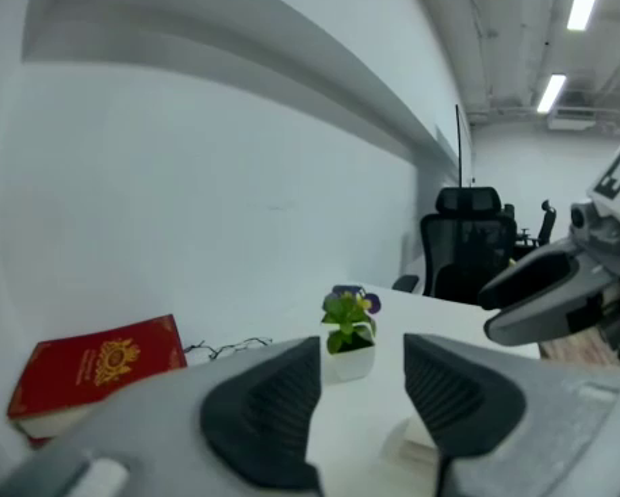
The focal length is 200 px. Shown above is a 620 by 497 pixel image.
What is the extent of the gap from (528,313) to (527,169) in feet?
15.314

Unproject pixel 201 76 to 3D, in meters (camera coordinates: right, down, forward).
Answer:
(-0.240, -0.342, 0.329)

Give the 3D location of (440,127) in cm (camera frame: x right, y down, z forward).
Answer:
(84.7, -82.1, 105.7)

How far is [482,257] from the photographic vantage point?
31.02 inches

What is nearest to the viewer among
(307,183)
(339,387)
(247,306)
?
(339,387)

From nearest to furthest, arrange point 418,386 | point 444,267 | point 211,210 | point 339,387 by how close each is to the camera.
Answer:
point 418,386 → point 339,387 → point 211,210 → point 444,267

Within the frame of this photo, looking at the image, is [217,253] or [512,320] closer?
[512,320]

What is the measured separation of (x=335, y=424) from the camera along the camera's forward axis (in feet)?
0.730

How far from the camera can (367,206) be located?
78.2cm

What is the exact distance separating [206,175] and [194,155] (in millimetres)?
46

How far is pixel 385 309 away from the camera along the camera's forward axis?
1.664ft

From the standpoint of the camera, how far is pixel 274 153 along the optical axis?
48.0cm

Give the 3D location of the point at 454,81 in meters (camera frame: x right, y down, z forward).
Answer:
(1.679, -2.088, 1.657)

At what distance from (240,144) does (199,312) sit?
363 millimetres

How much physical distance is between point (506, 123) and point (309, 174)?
15.649ft

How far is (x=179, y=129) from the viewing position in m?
0.333

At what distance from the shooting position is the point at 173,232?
361 mm

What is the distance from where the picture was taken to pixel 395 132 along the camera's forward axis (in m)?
0.902

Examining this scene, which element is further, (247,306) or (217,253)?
(247,306)

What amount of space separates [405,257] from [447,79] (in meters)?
1.913

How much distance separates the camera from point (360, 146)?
2.338ft

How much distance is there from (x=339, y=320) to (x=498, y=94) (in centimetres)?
428.3
